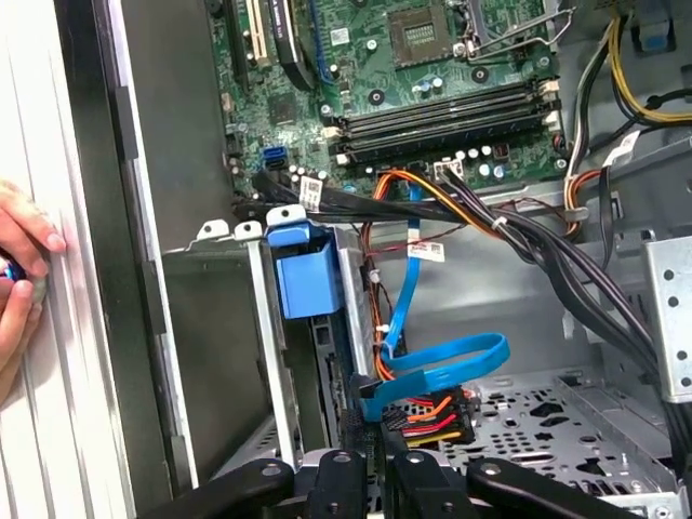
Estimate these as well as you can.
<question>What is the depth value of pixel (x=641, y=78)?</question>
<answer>29.9 centimeters</answer>
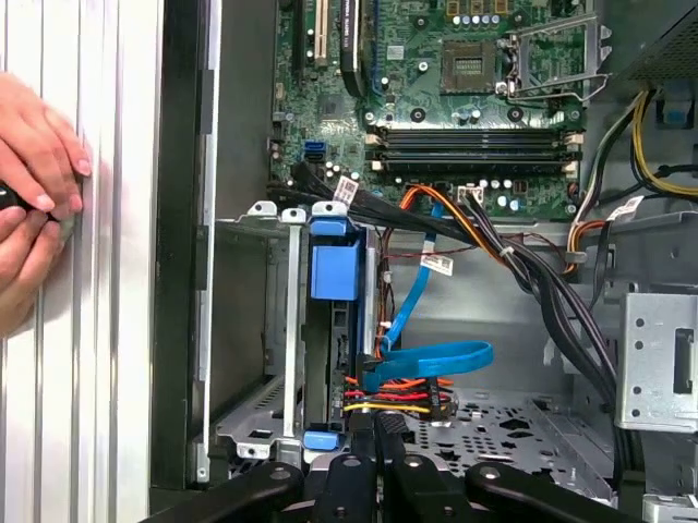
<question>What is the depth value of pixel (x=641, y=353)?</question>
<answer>19.0 centimeters</answer>
